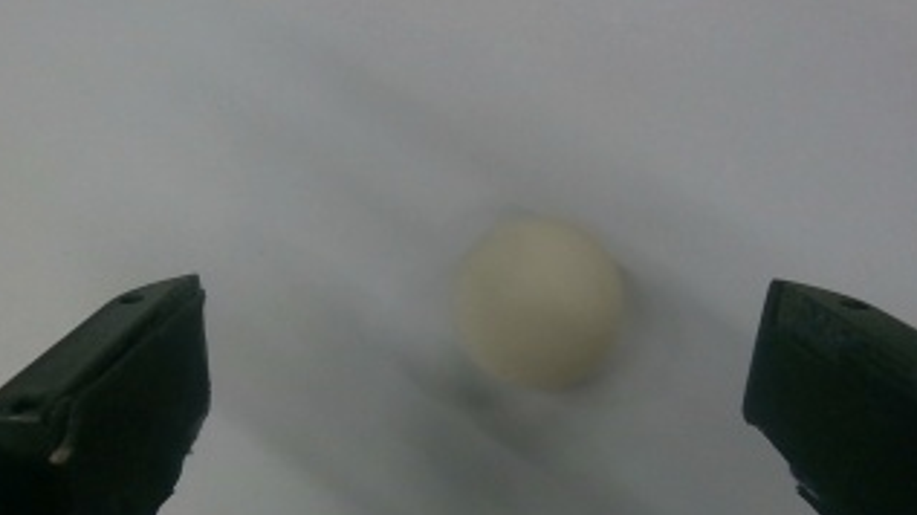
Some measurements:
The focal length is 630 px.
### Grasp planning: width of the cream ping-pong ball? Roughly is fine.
44 millimeters.

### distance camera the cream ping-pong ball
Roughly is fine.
170 millimeters.

